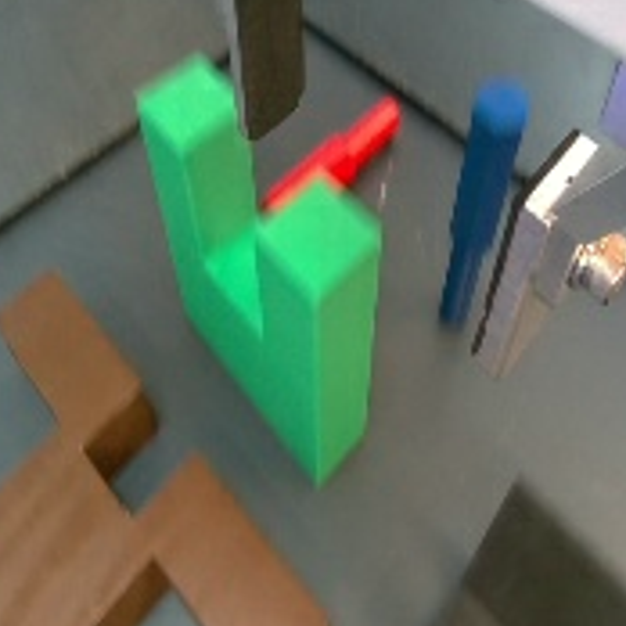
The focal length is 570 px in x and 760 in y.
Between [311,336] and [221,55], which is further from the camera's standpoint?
[221,55]

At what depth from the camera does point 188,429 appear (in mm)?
263

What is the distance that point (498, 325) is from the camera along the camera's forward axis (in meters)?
0.13

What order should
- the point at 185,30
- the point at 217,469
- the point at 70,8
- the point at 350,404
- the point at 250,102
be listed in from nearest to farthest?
the point at 250,102 < the point at 350,404 < the point at 217,469 < the point at 70,8 < the point at 185,30

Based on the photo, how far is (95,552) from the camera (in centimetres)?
20.6

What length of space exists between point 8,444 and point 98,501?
74mm

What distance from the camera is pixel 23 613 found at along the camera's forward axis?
0.20 m

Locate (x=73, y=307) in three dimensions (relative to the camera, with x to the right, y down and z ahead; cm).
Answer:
(-10.8, -0.2, 25.8)

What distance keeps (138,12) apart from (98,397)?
0.677 feet

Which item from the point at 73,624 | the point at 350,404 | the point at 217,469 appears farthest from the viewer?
the point at 217,469

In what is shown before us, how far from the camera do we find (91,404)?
0.769ft

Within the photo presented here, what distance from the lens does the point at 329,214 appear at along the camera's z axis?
0.19m

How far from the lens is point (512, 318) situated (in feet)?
0.41

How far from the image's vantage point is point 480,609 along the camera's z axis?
216mm

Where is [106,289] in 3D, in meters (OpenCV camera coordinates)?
(-0.109, -0.009, 0.302)

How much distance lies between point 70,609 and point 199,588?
45 millimetres

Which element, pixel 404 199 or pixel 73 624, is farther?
pixel 404 199

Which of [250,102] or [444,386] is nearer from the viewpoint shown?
[250,102]

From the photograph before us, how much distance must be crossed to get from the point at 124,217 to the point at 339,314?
0.615 feet

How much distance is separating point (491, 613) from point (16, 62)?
0.32 m

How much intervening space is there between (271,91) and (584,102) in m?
0.22

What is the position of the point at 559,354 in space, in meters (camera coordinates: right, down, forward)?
(0.125, 0.016, 0.279)

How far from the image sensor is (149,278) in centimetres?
30.6
